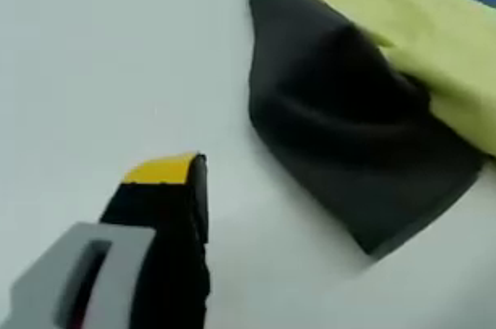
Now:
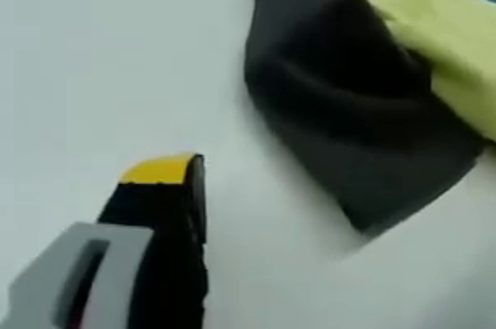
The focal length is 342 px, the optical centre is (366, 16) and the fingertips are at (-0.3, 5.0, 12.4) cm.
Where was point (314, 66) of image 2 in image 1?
[314, 100]
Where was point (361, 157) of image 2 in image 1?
[364, 182]
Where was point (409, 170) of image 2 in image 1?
[411, 191]
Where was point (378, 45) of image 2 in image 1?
[375, 73]
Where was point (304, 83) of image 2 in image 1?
[306, 117]
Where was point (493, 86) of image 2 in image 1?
[490, 104]
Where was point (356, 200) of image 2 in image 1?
[363, 225]
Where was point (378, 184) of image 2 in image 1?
[384, 208]
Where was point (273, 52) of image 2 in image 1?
[275, 89]
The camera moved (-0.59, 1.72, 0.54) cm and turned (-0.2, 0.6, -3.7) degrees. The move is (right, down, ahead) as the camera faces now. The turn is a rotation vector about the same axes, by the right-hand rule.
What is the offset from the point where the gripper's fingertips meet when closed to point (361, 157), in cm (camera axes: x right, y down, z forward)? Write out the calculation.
Match in image 1: (364, 182)
Lens distortion: too large to triangulate
Depth ≈ 15.9 cm
Right of the camera ≈ -0.3 cm
Down from the camera ≈ 7.0 cm
Offset = (right, down, depth) − fingertips = (-0.3, 7.0, 15.9) − (-0.3, 5.0, 12.4) = (0.0, 2.0, 3.5) cm
Would closing now pinch that exact spot? no
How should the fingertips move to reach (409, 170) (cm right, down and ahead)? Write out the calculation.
Match in image 1: (411, 191)
Lens distortion: too large to triangulate
Depth ≈ 16.6 cm
Right of the camera ≈ 2.2 cm
Down from the camera ≈ 8.1 cm
Offset = (right, down, depth) − fingertips = (2.2, 8.1, 16.6) − (-0.3, 5.0, 12.4) = (2.5, 3.1, 4.2) cm
Would closing now pinch that exact spot? no
